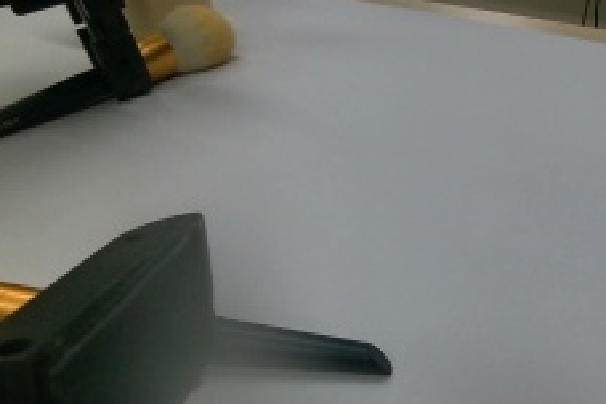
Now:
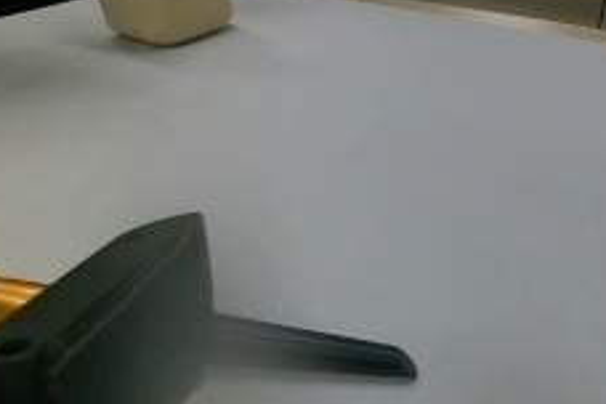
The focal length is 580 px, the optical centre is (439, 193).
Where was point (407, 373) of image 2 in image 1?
[384, 370]
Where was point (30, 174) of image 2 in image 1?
[2, 173]
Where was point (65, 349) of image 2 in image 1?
on the gripper
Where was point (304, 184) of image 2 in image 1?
[281, 182]
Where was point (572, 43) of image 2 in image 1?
[553, 40]
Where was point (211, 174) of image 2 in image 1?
[187, 172]
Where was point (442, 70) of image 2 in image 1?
[422, 67]
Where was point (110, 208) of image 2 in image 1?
[83, 207]
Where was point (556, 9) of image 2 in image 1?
[541, 5]
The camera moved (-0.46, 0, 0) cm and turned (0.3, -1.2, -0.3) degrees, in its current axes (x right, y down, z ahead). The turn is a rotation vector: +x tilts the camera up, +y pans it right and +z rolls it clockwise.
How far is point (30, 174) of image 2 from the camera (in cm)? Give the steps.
In image 1: (2, 173)
Lens distortion: small
Corrected for the turn = (2, 173) rotated by (-0.3, 1.2, 0.3) degrees = (21, 174)
Disparity in x = 21 - 30 = -9 px, too small to triangulate
Depth by eye ~ 28.9 cm
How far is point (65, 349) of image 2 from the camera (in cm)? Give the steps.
In image 1: it moves with the camera, so can't triangulate
Depth by eye ~ 5.6 cm
